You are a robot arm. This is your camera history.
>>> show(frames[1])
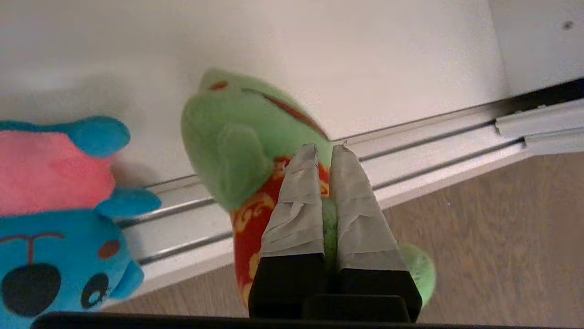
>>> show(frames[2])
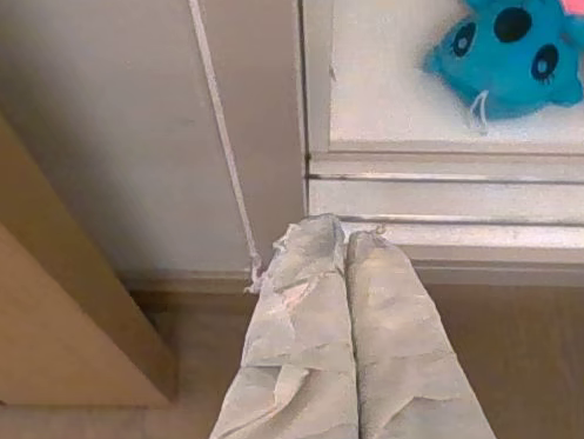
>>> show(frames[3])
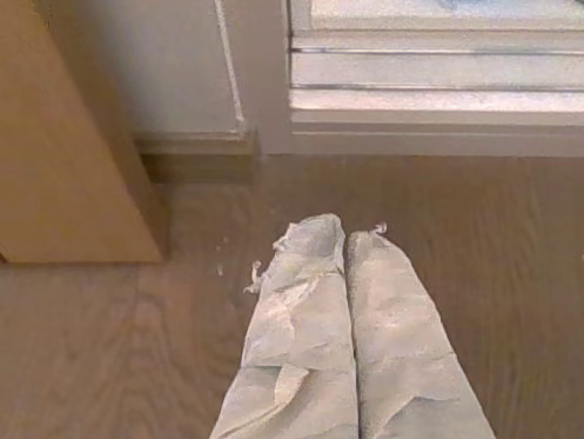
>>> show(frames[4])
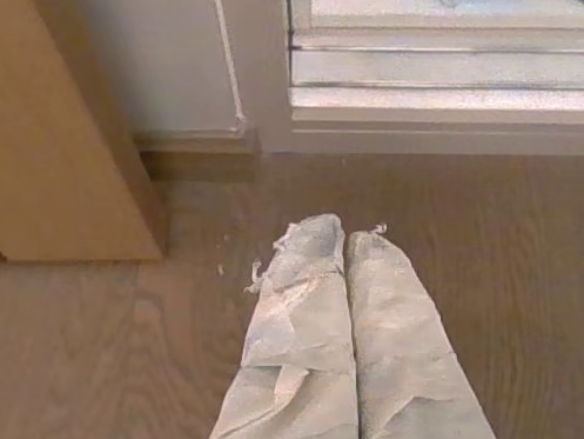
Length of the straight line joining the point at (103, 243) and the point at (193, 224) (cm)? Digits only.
11.6
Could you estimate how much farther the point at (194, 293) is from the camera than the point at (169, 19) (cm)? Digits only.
15.2
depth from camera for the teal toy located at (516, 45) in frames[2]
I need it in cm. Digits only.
68.7
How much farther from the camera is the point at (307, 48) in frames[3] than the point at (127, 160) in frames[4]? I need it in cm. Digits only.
19.5
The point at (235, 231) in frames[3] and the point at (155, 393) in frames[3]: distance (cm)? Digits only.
18.9
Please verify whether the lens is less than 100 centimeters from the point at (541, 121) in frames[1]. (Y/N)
Y
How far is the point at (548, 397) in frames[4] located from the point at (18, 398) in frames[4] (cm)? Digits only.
51.3
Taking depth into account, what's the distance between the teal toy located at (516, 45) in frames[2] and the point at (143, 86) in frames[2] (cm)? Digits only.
37.7
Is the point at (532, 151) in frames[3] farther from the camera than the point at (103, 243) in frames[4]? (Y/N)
Y
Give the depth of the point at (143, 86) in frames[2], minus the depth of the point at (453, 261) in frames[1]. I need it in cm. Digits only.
-13.5
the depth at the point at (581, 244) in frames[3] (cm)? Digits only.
79.5
